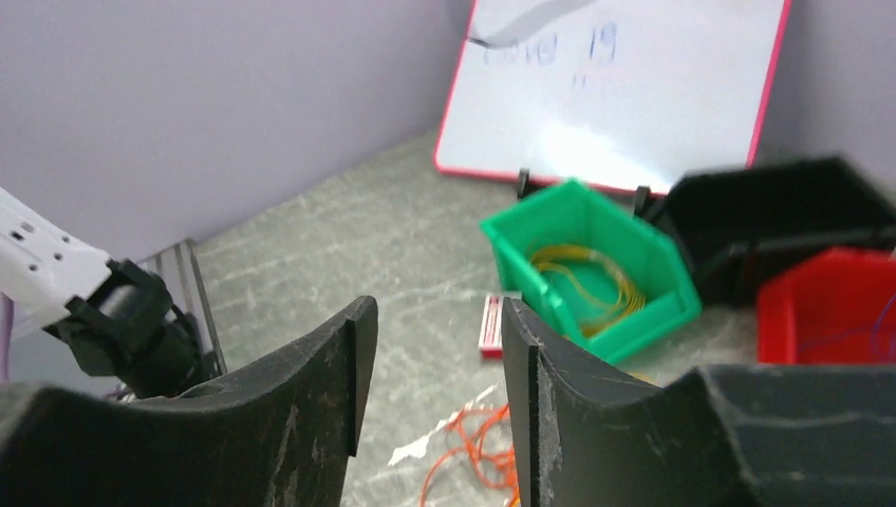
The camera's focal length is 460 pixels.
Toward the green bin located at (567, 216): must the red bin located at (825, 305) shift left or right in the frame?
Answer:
Left.
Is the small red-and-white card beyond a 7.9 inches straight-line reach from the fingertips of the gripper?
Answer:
Yes.
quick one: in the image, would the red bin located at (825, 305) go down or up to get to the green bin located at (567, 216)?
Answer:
Up.
